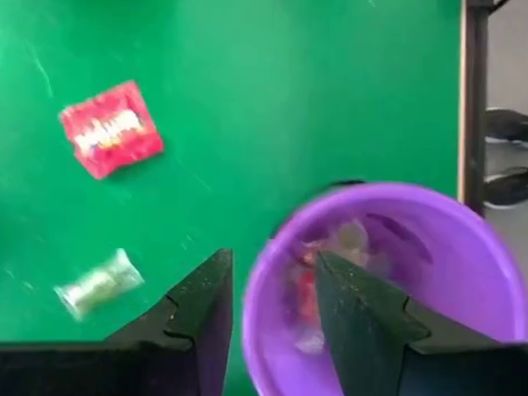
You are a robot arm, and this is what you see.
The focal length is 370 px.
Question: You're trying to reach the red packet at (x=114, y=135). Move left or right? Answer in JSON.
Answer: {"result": "left"}

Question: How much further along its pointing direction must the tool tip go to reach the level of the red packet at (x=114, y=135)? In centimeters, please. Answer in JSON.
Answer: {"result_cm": 24.5}

